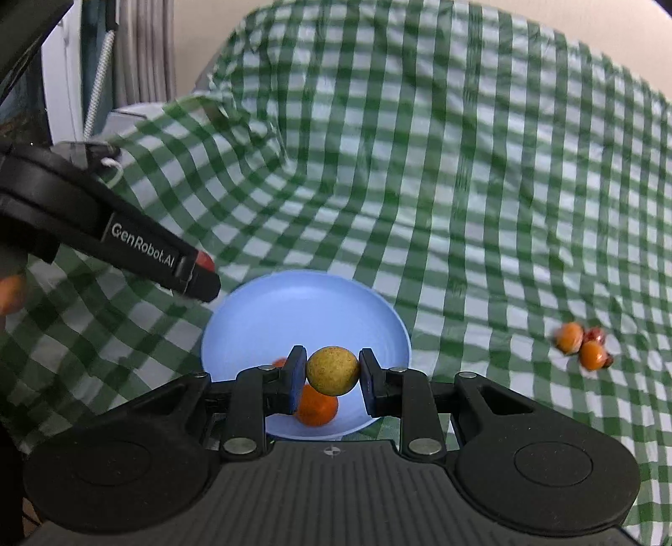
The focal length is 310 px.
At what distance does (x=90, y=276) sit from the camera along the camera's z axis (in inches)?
10.09

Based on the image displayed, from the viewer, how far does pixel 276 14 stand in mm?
478

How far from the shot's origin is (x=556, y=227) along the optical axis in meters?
0.47

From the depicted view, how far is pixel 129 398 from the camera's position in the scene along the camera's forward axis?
0.752 feet

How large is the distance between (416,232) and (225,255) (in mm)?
294

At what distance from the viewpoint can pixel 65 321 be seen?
0.754 ft

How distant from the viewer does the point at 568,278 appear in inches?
16.61

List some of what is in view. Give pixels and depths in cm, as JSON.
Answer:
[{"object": "orange fruit", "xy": [317, 410], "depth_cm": 23.8}, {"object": "yellow round fruit", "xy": [333, 371], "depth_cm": 12.8}, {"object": "light blue plate", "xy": [294, 311], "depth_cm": 34.4}]

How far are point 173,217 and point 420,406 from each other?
407 mm

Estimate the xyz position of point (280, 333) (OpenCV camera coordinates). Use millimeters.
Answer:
(-56, 55, 320)

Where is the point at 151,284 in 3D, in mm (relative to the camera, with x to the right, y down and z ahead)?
(-223, 5, 338)

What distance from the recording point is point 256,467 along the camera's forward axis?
50 millimetres

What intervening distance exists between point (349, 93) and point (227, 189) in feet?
0.96

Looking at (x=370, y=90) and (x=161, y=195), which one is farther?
(x=370, y=90)

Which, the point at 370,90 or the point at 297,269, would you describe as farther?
the point at 370,90

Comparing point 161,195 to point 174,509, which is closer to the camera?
point 174,509

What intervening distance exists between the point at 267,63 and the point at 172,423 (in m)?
0.67

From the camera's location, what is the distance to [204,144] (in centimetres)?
42.8
